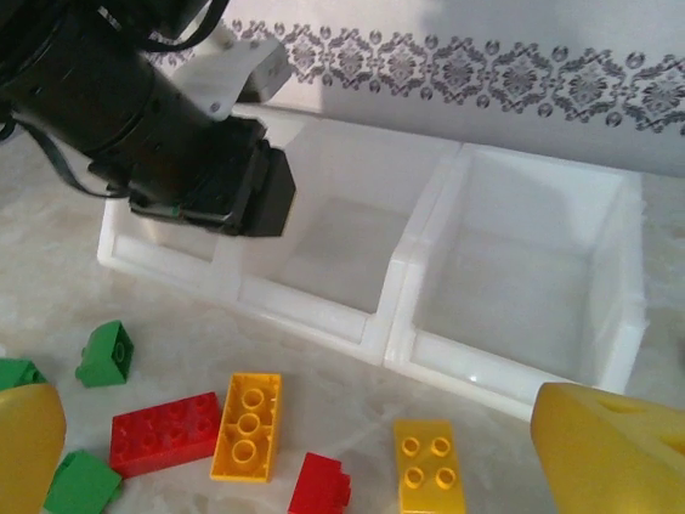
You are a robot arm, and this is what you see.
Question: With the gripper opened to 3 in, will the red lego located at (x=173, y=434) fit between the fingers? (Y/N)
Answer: Y

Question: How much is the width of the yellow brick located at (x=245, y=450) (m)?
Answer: 0.034 m

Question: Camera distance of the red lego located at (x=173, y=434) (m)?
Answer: 0.276 m

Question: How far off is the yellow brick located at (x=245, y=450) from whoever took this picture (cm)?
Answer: 27.0 cm

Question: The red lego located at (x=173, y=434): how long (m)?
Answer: 0.063 m

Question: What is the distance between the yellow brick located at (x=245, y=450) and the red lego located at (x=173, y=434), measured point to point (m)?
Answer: 0.044 m

